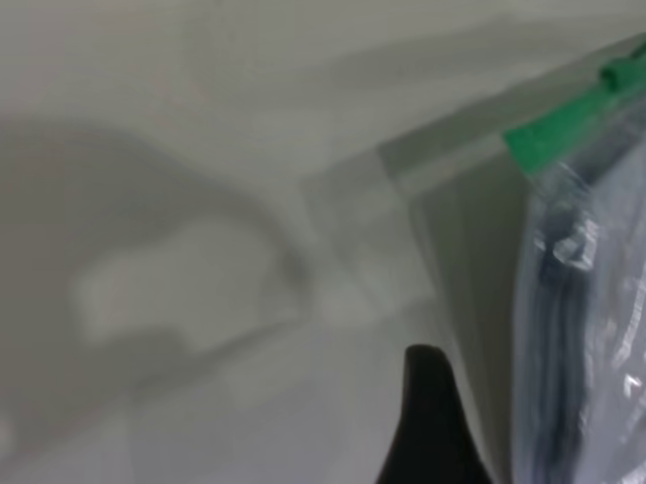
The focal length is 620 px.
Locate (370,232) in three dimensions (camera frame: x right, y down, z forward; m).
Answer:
(0.012, -0.005, 0.185)

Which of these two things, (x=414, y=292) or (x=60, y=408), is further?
(x=414, y=292)

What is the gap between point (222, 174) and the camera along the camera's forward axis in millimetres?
163

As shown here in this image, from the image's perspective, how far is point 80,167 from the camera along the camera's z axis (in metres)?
0.143

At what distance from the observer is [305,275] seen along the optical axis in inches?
6.82

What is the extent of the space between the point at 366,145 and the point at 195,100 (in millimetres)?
53

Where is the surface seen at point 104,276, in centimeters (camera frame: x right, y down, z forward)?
(-5.3, 0.6, 14.5)

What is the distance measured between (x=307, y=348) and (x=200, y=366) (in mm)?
31

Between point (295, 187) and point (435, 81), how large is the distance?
0.199 feet

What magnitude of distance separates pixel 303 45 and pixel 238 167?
0.042 metres

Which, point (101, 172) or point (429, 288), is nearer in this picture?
point (101, 172)

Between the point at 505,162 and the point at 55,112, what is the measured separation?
0.143m

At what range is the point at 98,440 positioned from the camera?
0.144 meters

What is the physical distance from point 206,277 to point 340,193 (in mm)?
47

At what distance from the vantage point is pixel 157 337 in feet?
0.496

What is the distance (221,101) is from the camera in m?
0.163

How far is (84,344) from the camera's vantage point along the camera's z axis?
14.2 cm

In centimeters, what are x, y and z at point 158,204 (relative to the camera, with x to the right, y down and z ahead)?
(-4.2, -1.1, 15.4)

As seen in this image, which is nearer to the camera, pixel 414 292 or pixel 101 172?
pixel 101 172

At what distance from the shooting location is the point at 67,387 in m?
0.140

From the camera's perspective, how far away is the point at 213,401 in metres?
0.159
